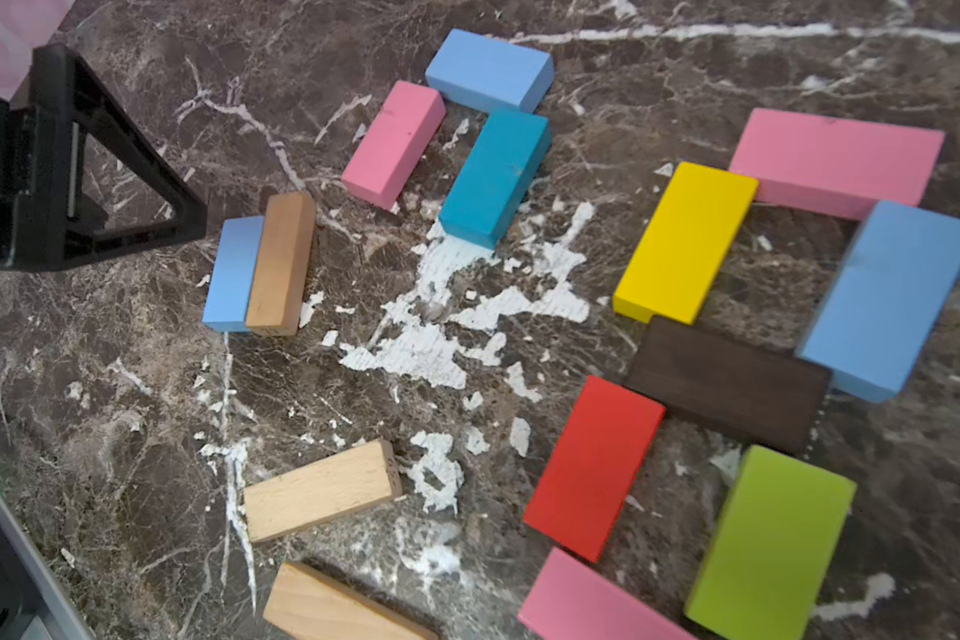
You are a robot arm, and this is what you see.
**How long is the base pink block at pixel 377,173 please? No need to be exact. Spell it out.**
six centimetres

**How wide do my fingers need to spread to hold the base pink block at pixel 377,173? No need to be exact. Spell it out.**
three centimetres

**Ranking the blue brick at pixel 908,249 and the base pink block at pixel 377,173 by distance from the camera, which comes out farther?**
the base pink block

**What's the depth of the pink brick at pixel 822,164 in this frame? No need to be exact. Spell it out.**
nineteen centimetres

